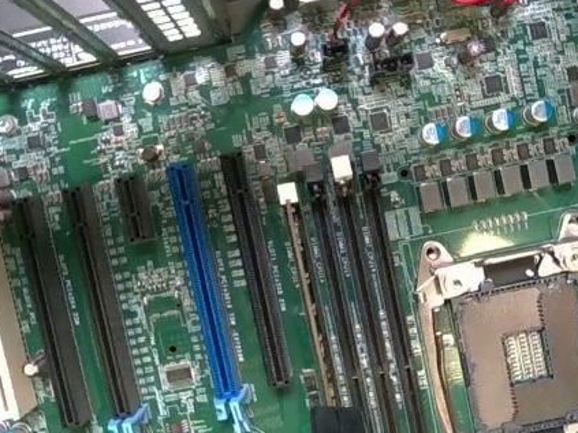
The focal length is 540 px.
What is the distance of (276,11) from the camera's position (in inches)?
7.82

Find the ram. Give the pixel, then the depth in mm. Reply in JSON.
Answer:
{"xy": [310, 298], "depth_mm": 208}

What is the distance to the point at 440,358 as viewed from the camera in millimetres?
209

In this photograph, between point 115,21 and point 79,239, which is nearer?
point 115,21

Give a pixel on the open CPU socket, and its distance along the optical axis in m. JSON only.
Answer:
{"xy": [530, 353], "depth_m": 0.209}

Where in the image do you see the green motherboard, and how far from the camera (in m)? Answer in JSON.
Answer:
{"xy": [108, 133], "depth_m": 0.211}

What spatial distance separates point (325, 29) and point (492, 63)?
2.59 inches

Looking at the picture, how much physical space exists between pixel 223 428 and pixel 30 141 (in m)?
0.14

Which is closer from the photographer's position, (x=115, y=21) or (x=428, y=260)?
(x=115, y=21)

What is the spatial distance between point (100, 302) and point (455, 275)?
5.37 inches

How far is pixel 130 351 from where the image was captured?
0.21 m

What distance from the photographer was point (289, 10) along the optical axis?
0.21m

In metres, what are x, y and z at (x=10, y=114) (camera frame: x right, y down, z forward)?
(-0.109, -0.040, 0.211)

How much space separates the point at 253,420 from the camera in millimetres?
212

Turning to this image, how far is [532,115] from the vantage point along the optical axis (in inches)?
7.84

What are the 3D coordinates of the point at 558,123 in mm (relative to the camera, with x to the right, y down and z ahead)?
(104, -36, 206)

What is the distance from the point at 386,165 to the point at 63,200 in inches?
4.84

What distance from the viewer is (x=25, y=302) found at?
21.3 cm

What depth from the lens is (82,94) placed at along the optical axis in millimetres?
211
